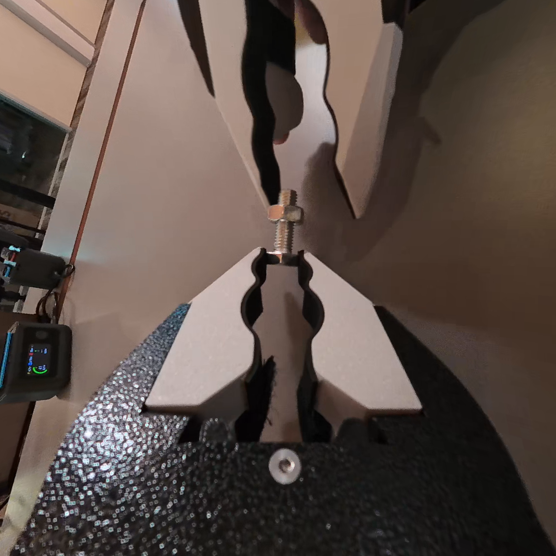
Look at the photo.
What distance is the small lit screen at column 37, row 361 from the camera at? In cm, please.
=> ~28.1 centimeters
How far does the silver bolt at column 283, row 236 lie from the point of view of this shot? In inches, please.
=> ~5.2 inches
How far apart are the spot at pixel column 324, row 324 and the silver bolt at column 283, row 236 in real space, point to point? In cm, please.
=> ~5.9 centimeters
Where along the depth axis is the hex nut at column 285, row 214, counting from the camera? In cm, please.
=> ~12.9 centimeters
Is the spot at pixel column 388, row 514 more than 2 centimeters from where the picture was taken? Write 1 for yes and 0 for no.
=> 1
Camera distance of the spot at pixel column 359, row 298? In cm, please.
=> ~9.8 centimeters
